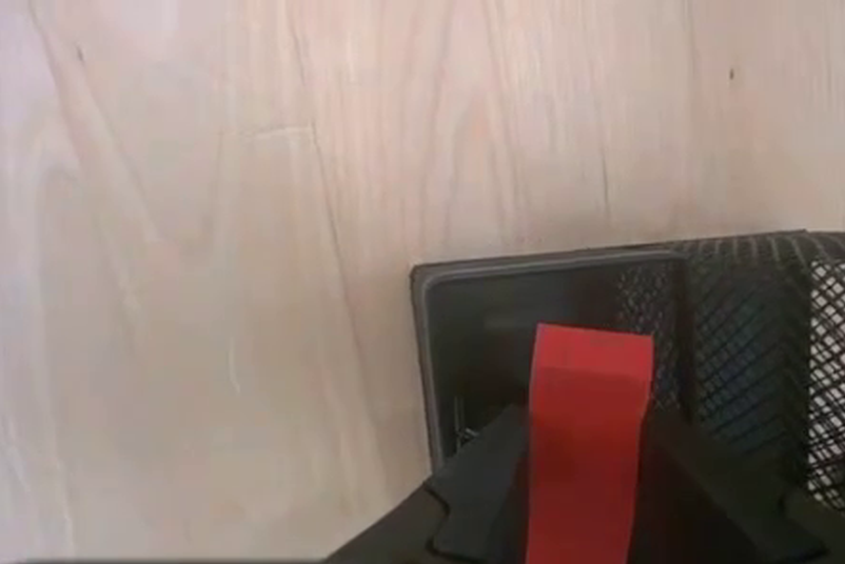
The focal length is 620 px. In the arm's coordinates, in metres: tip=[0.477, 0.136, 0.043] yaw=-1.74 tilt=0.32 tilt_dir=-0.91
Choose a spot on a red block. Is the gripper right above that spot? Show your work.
Red block: pixel (566, 492)
Spot straight below the gripper: (574, 447)
Gap right in the picture ≈ -0.003 m
Gap up in the picture ≈ -0.006 m
Picture right, in the arm's axes = (cos(yaw), sin(yaw)) = (cos(-1.74), sin(-1.74)) = (-0.168, -0.986)
Picture up, in the arm's axes = (-sin(yaw), cos(yaw)) = (0.986, -0.168)
Move = gap right · picture right + gap up · picture up = -0.003 · (-0.168, -0.986) + (-0.006) · (0.986, -0.168) = (-0.005, 0.004) m
New position = tip + move = (0.477, 0.136) + (-0.005, 0.004) = (0.472, 0.140) m
Length of the move = √((-0.005)² + 0.004²) = 0.006 m
Lined up (within 0.02 m)? 0.006 < 0.02, so yes
